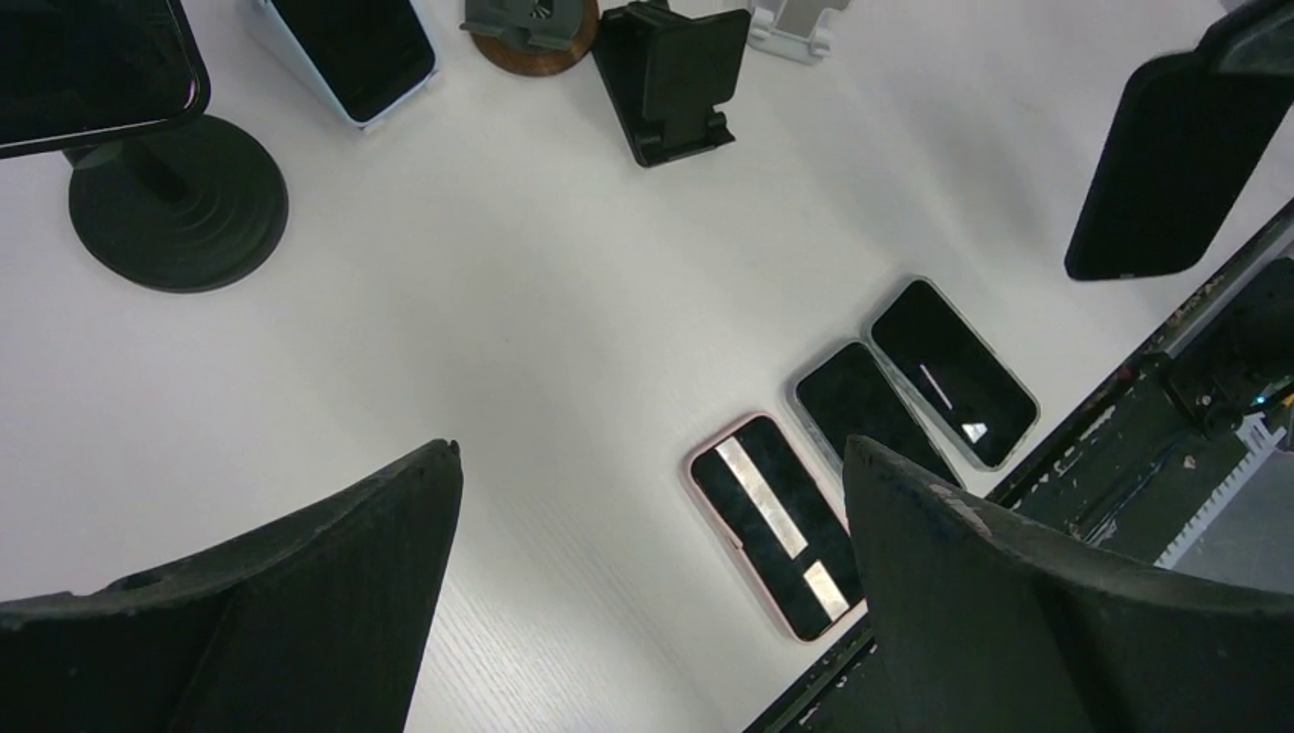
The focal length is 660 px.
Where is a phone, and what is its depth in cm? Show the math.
Pixel: (753, 481)
Edge pixels: (721, 435), (842, 615)
Apparent size = √((842 − 721)² + (615 − 435)²) = 217 px
Actual size ≈ 14.8 cm
Distance from the camera = focal length × actual size ÷ apparent size = 660 × 14.8 ÷ 217 = 45.0 cm
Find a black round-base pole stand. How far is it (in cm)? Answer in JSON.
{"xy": [177, 202], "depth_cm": 38.2}
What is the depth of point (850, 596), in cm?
45.0
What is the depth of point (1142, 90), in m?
0.324
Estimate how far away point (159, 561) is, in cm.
37.0
